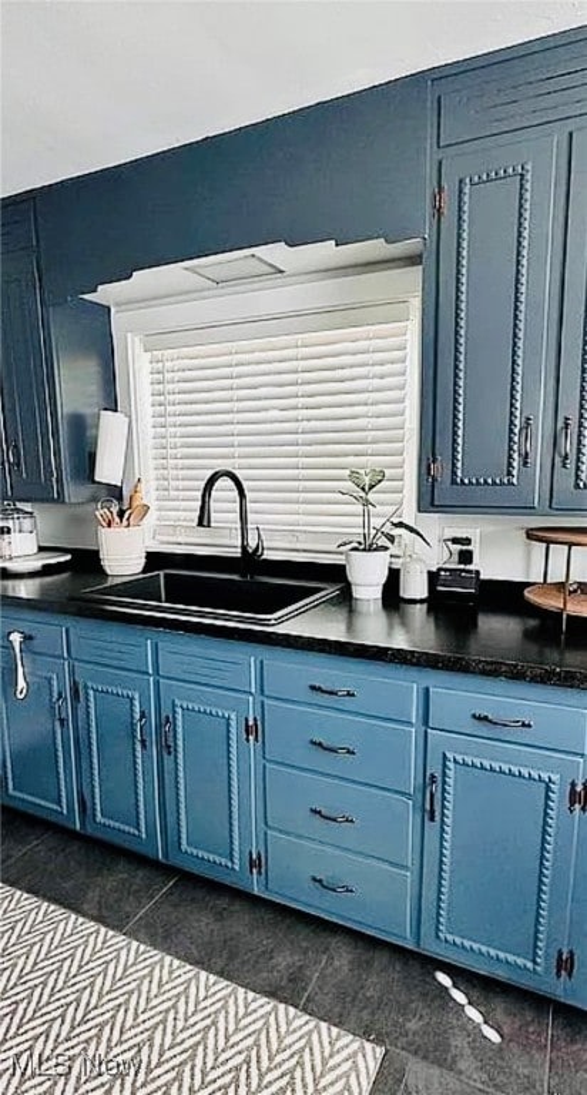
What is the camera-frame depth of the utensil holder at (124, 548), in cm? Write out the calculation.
Opposite edges: (122, 527), (122, 577)
Physical size across the view ≈ 19.6 cm
Size in pixels = 577 - 527 = 50 px
Focal length ≈ 620 px
Distance from the camera = focal length · physical size / size in pixels = 620 · 19.6 / 50 = 243.0 cm
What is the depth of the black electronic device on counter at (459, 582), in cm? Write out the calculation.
Opposite edges: (433, 584), (480, 584)
Physical size across the view ≈ 14.9 cm
Size in pixels = 480 - 433 = 47 px
Distance from the camera = focal length · physical size / size in pixels = 620 · 14.9 / 47 = 196.6 cm
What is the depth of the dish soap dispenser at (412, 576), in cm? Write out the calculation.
Opposite edges: (413, 550), (413, 603)
Physical size across the view ≈ 16.8 cm
Size in pixels = 603 - 550 = 53 px
Distance from the camera = focal length · physical size / size in pixels = 620 · 16.8 / 53 = 196.5 cm
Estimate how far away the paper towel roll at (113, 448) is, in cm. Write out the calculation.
Opposite edges: (114, 411), (107, 485)
Physical size across the view ≈ 30.7 cm
Size in pixels = √((114 - 107)² + (485 - 411)²) = 74 px
Distance from the camera = focal length · physical size / size in pixels = 620 · 30.7 / 74 = 257.2 cm
